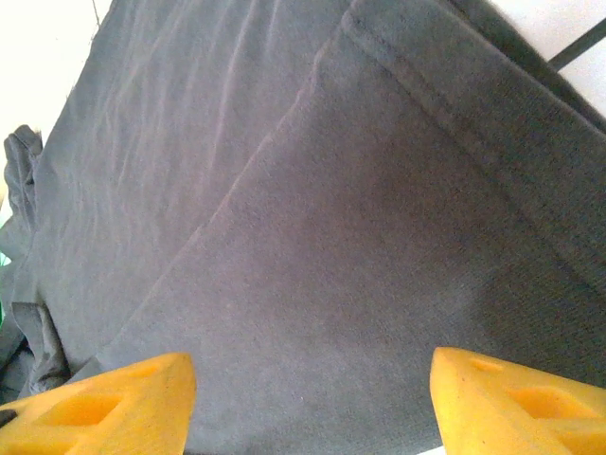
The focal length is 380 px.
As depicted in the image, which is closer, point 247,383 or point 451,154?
point 451,154

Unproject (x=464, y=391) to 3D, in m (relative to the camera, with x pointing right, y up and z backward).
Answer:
(0.032, -0.032, -0.074)

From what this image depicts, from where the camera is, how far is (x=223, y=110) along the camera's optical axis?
7.81 inches

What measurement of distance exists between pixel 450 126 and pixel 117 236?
10.29 inches

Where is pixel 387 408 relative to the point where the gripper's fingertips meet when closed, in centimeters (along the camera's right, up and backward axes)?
(2.7, -2.5, -3.2)

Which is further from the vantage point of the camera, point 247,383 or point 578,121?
point 247,383

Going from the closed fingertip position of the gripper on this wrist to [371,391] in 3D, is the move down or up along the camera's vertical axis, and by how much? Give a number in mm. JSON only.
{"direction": "down", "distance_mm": 22}

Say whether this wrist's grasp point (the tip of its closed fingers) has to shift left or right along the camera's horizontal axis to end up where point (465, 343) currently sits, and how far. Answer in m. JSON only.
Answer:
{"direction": "right", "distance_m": 0.046}

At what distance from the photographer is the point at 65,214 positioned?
0.389 m

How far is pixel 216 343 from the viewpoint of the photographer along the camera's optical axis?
0.643ft

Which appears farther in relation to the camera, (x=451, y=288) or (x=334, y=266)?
(x=334, y=266)

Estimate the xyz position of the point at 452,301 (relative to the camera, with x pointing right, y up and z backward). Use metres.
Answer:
(0.045, -0.021, -0.112)

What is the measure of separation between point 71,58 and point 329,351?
0.423 meters

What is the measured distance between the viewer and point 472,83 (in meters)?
0.111

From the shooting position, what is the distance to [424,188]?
12.0 centimetres

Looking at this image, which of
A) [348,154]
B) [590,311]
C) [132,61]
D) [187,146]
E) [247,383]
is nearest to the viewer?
[590,311]

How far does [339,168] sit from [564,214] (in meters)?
0.075

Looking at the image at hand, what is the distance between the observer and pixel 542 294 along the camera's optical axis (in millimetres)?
96

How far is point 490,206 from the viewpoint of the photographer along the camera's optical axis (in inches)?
4.16

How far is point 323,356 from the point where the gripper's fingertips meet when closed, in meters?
0.055

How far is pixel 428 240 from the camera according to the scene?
0.388ft

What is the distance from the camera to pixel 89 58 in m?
0.353

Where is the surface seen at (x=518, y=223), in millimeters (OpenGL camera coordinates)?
(59, 2, -101)

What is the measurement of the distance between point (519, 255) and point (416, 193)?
3.6 cm

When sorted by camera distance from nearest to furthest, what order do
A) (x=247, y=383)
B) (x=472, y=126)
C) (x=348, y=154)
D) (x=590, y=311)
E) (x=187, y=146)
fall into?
(x=590, y=311), (x=472, y=126), (x=348, y=154), (x=247, y=383), (x=187, y=146)

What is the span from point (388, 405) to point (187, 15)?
0.786 feet

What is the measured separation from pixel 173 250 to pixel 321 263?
0.394ft
